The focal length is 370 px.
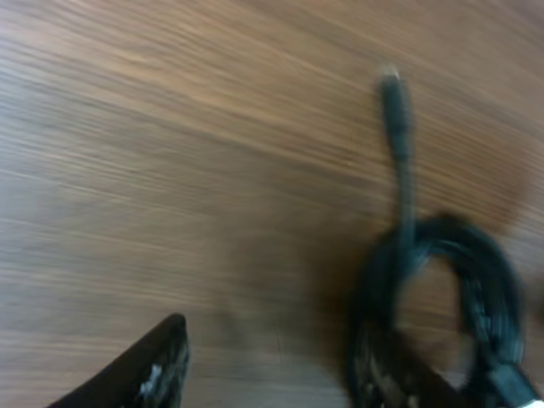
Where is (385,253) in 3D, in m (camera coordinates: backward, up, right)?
(-0.168, -0.023, 0.052)

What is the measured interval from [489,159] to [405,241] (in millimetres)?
70

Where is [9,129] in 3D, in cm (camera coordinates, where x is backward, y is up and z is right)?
(-11.7, 2.4, -8.3)

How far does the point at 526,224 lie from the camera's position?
203 mm

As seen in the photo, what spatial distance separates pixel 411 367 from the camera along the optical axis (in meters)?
0.066

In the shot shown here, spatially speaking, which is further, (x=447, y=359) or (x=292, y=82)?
(x=447, y=359)

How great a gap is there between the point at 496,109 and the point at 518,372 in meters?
0.131

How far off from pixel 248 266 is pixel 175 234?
0.104ft

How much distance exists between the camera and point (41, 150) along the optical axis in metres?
0.120

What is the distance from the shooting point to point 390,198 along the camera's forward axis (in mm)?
170

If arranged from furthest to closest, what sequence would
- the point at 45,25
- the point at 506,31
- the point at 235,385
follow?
the point at 506,31, the point at 235,385, the point at 45,25

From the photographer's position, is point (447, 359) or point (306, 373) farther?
point (447, 359)

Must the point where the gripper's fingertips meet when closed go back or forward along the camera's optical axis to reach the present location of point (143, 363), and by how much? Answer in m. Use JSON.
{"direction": "back", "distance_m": 0.029}

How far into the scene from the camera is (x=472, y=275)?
181 millimetres

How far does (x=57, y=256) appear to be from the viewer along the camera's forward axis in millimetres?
122

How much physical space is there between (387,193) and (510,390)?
10.5 centimetres

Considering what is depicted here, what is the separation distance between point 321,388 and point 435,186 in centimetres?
10.9

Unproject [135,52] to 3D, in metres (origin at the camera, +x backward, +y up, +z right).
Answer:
(-0.129, 0.053, -0.048)

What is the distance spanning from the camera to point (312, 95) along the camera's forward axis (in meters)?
0.154

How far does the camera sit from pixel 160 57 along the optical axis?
0.132m

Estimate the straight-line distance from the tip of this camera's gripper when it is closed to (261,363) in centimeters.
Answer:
6.2

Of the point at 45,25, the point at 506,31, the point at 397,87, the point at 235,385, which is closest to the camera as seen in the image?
the point at 45,25

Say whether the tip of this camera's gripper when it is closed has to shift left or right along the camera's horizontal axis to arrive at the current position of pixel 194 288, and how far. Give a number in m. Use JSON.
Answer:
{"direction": "left", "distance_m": 0.029}

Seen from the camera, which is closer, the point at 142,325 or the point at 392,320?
the point at 142,325

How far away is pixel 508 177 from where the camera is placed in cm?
19.8

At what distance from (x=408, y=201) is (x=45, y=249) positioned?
0.491 feet

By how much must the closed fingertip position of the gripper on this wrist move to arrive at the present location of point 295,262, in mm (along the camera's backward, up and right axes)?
(-58, 10, 10)
